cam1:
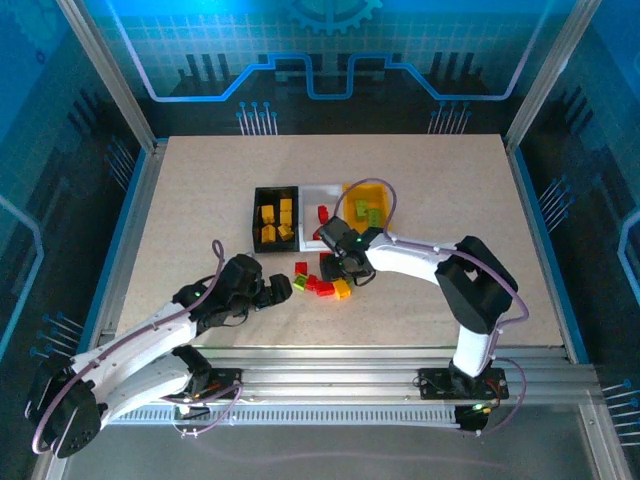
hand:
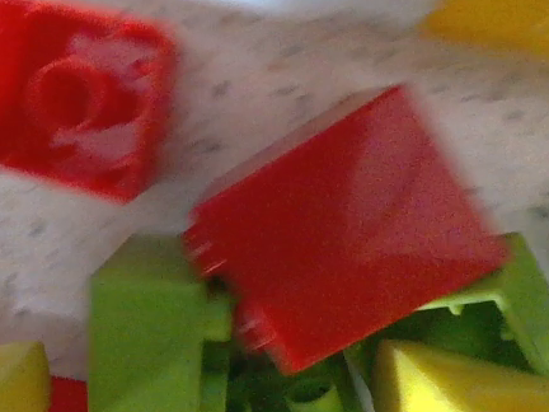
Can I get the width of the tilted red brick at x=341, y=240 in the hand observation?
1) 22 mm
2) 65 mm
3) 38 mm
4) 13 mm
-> 3) 38 mm
